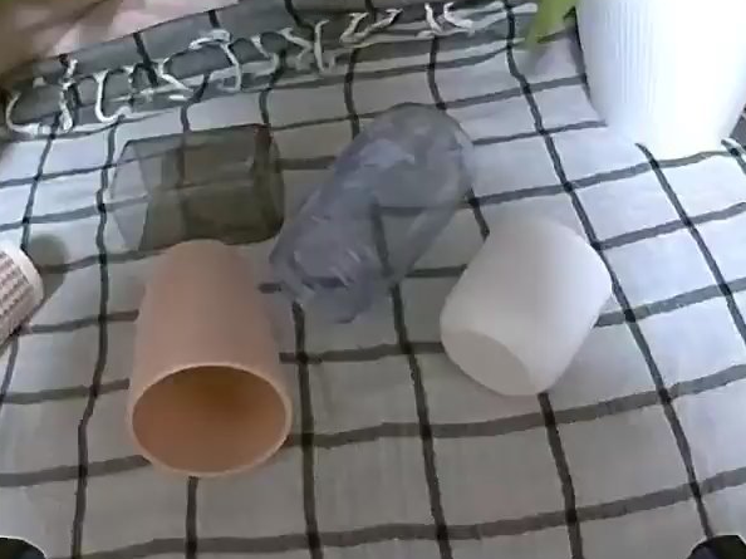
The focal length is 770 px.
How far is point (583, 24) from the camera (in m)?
0.45
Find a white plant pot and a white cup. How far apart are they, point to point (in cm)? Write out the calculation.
White plant pot: at (671, 18), depth ≈ 38.9 cm
White cup: at (518, 318), depth ≈ 33.8 cm
Gap across the image ≈ 20.0 cm
Depth gap = 38.9 - 33.8 = 5.1 cm
Straight-line distance = sqrt(gap across the image^2 + depth gap^2) = sqrt(20.0^2 + 5.1^2) = 20.6 cm
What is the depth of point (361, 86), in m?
0.56
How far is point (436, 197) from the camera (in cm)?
47.4
